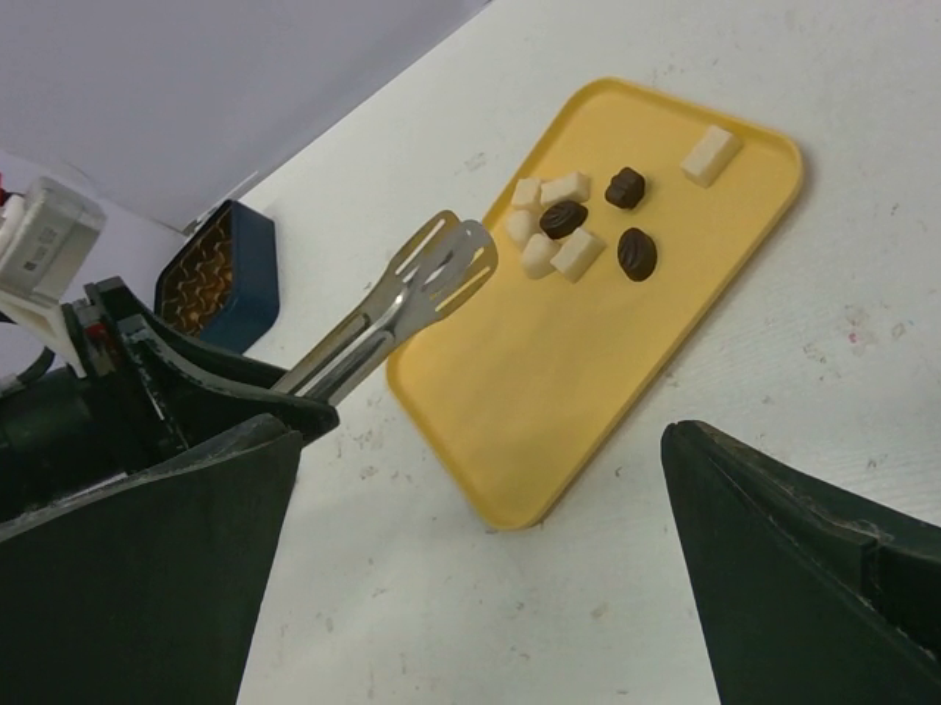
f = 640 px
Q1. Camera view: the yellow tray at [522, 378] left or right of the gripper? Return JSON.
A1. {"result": "right"}

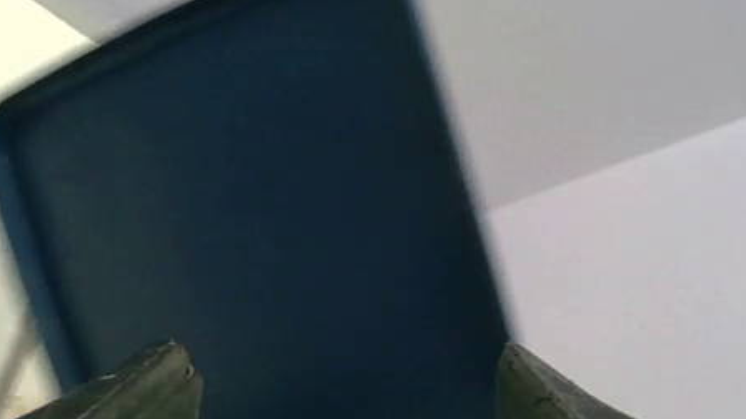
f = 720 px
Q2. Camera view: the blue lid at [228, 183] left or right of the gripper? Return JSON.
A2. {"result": "left"}

